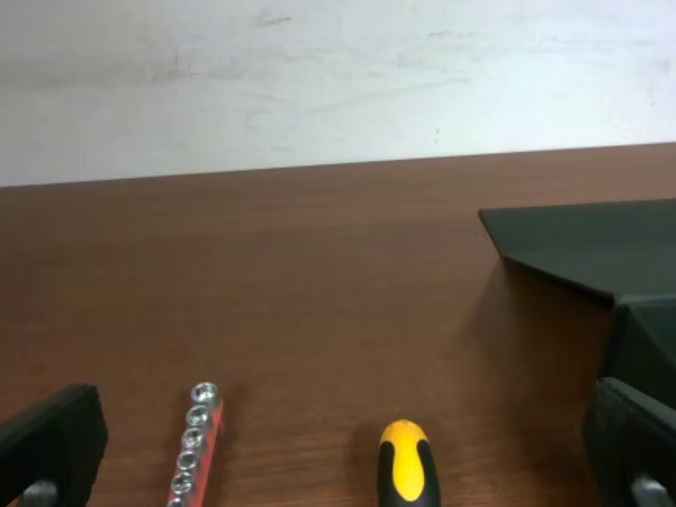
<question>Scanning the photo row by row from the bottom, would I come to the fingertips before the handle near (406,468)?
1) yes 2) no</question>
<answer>2)</answer>
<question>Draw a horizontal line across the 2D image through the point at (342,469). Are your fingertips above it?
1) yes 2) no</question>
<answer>1)</answer>
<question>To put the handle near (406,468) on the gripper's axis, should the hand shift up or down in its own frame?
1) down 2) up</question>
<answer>1)</answer>
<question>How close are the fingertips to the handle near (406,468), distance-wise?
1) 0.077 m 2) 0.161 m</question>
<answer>2)</answer>
